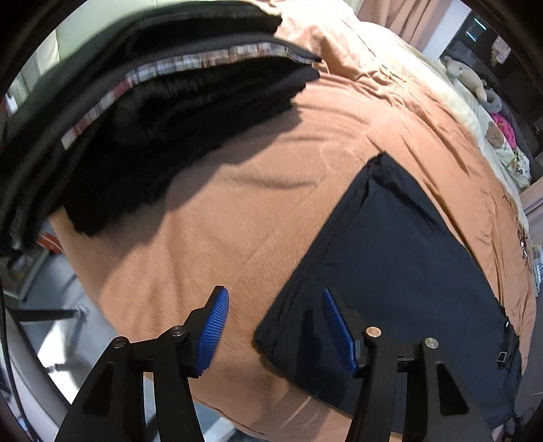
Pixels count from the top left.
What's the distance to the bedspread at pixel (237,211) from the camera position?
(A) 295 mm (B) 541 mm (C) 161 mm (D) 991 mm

(C) 161 mm

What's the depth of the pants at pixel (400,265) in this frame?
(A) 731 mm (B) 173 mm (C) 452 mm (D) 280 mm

(B) 173 mm

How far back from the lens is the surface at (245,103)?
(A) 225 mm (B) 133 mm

(B) 133 mm

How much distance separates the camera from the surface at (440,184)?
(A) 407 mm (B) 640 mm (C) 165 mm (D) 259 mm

(D) 259 mm

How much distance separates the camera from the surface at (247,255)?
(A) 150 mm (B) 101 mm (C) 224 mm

(A) 150 mm

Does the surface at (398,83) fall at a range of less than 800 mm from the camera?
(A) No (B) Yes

(B) Yes

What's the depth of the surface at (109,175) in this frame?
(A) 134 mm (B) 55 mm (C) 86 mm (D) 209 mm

(C) 86 mm

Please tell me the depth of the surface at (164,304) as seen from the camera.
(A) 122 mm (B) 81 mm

(A) 122 mm

